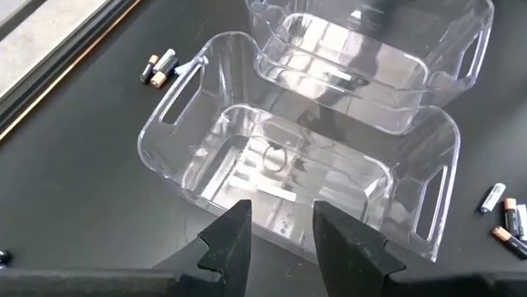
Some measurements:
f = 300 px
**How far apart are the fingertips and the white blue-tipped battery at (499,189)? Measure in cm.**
About 36.6 cm

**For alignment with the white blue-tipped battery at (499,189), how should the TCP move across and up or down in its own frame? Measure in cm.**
Right: 27.8 cm, then down: 9.0 cm

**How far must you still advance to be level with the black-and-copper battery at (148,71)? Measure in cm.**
About 31.9 cm

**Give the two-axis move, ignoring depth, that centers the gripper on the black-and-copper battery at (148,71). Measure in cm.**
Left: 15.6 cm, then up: 3.8 cm

